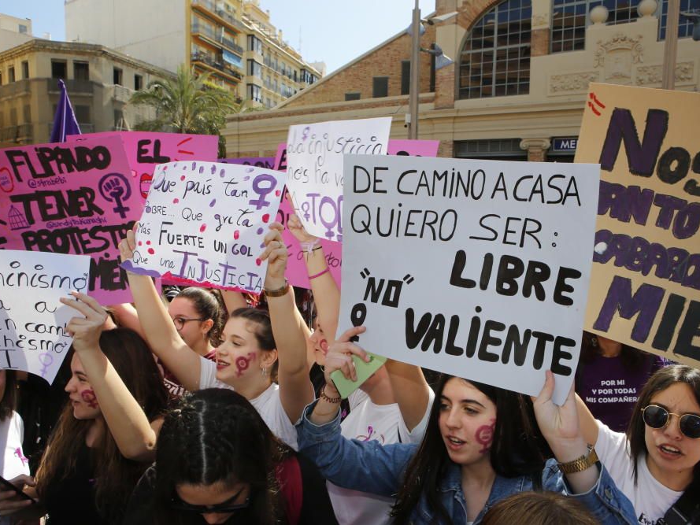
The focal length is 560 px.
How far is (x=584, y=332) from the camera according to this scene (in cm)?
363

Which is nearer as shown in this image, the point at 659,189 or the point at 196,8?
the point at 659,189

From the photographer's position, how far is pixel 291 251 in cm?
404

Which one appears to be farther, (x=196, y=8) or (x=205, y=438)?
(x=196, y=8)

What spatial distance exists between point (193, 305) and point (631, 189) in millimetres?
2579

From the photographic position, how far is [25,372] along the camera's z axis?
3.17m

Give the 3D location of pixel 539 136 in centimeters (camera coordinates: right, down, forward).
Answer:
(688, -456, 2029)

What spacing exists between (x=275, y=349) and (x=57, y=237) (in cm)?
140

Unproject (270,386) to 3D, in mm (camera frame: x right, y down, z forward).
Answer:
(-400, 622, 2835)

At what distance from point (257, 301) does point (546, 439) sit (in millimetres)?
3120

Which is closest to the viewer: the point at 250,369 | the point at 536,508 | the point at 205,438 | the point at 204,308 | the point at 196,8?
the point at 536,508

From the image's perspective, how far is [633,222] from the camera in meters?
2.30

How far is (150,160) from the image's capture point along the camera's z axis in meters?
3.99

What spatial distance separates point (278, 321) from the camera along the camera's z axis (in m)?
2.44

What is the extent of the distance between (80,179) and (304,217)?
132 centimetres

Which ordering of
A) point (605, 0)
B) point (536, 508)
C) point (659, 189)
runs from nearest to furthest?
1. point (536, 508)
2. point (659, 189)
3. point (605, 0)

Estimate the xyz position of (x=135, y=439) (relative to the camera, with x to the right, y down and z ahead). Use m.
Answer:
(-0.83, 0.69, 2.19)

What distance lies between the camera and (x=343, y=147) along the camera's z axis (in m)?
3.65

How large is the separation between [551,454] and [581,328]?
0.50m

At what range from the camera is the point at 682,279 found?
217 centimetres

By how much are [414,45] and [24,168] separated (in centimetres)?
1091

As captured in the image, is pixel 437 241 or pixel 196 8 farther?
pixel 196 8

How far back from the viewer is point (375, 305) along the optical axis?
210 centimetres
